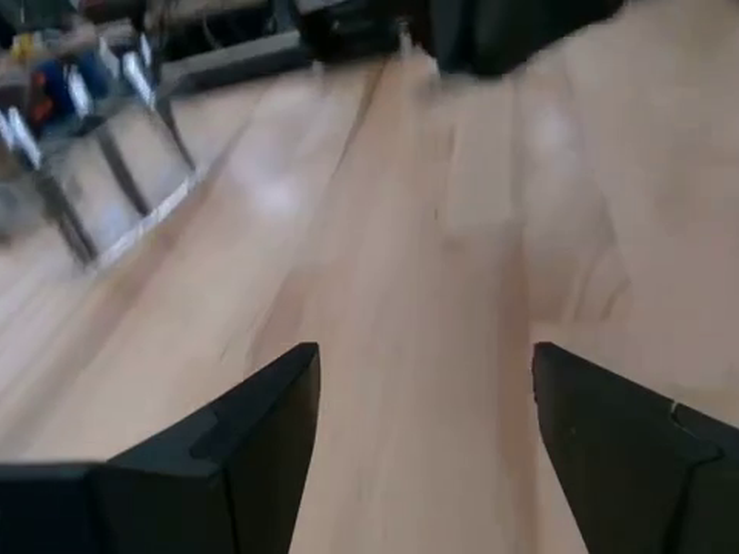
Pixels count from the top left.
**Question:** Compare point x=439, y=122 with point x=83, y=382: which one is closer to the camera?
**Answer:** Point x=83, y=382.

**Question:** Distance between point x=179, y=205 and point x=271, y=380 please
**Answer:** 37.7 cm.

**Question:** Looking at this photo, is point x=728, y=414 farther from the camera than point x=599, y=522? (yes/no)
**Answer:** Yes.

**Question:** Next: point x=179, y=205 or point x=528, y=197, which is closer to the camera?
**Answer:** Point x=528, y=197.

